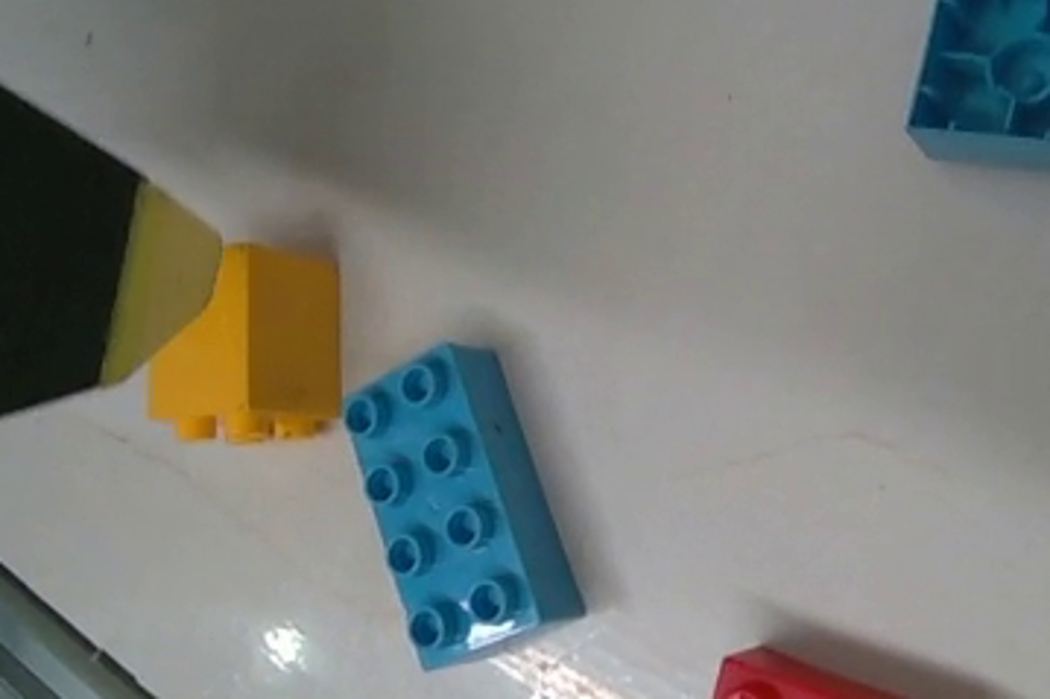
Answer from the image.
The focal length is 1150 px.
1. How wide must the gripper open to fit around the small blue brick near (451, 478)?
3.5 centimetres
2. Length of the small blue brick near (451, 478) (longest side)?
6.2 centimetres
3. the depth at the yellow lego near (255, 372)?
25.6 centimetres
